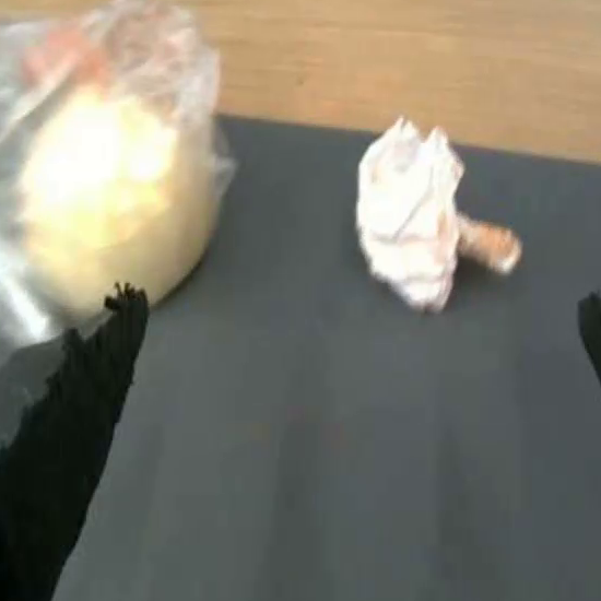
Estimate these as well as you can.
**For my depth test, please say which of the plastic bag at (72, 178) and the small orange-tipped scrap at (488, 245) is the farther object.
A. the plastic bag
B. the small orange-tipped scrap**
B

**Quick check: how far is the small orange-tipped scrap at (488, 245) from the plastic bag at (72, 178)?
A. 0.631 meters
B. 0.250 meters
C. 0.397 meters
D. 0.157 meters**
D

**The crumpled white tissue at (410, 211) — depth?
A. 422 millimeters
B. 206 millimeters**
B

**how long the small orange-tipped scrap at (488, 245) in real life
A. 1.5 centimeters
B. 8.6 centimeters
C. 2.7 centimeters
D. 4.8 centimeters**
C

